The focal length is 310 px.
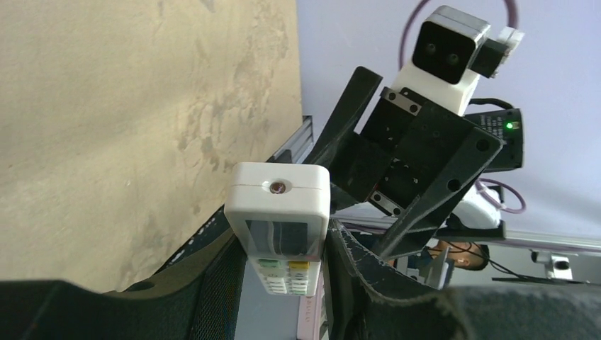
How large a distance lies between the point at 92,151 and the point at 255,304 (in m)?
0.392

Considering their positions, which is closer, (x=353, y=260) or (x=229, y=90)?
(x=353, y=260)

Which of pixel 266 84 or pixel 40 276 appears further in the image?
pixel 266 84

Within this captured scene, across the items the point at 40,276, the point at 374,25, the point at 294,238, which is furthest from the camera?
the point at 374,25

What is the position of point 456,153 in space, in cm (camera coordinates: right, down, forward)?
(10.1, -1.3, 20.3)

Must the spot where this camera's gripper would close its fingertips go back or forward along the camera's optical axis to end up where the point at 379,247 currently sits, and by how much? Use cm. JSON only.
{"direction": "forward", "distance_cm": 4.5}

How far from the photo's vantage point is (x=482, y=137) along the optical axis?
20.0 cm

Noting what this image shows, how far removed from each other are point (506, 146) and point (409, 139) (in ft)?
0.321

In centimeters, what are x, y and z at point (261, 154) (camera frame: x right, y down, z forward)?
(-7.5, -3.1, 52.4)

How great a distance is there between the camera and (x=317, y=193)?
100mm

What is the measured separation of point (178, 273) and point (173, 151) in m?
0.252

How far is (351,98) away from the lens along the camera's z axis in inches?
9.04

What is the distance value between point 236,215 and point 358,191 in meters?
0.169

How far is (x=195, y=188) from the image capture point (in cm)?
34.7

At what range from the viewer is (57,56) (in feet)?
0.639

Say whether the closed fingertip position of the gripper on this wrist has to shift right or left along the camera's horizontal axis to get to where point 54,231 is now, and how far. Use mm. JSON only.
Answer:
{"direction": "left", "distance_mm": 159}

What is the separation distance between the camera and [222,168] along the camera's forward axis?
40.5cm

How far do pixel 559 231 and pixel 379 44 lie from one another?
626mm

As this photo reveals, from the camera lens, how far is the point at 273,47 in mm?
539

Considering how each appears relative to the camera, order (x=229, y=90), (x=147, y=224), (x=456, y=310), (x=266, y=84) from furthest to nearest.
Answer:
(x=266, y=84) > (x=229, y=90) > (x=147, y=224) > (x=456, y=310)

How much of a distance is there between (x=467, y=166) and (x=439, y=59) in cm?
8.2

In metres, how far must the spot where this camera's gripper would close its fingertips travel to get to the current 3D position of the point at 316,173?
0.051

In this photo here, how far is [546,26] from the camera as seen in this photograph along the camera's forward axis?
1.895 feet

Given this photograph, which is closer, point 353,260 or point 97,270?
point 353,260

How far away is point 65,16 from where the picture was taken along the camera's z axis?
198 mm

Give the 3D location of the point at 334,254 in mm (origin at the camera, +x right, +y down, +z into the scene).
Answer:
(10, 27, 102)

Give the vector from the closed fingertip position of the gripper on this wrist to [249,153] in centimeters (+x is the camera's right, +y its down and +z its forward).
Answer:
(-7.9, -5.5, 33.0)
